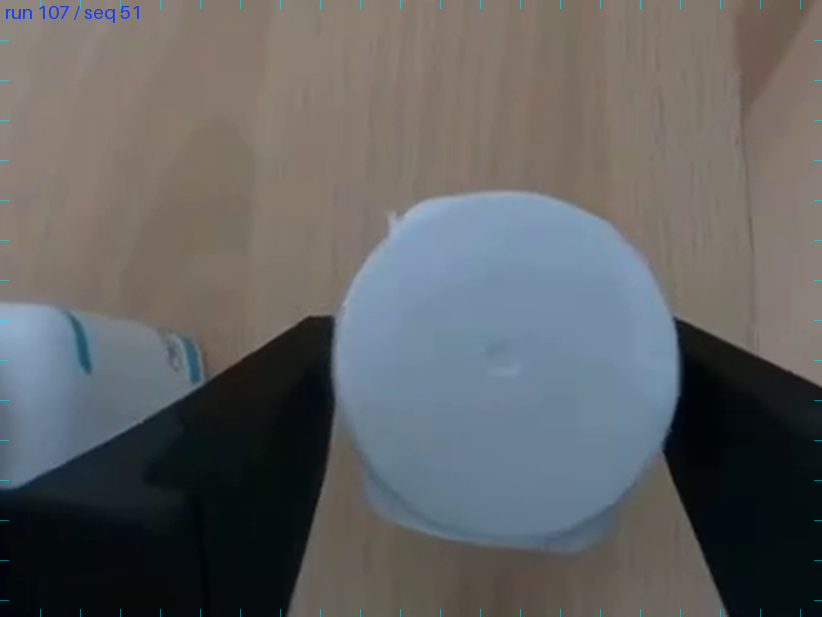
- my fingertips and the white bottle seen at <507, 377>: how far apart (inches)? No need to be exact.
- Straight-line range from the fingertips to the white bottle seen at <507, 377>: 1 inch.
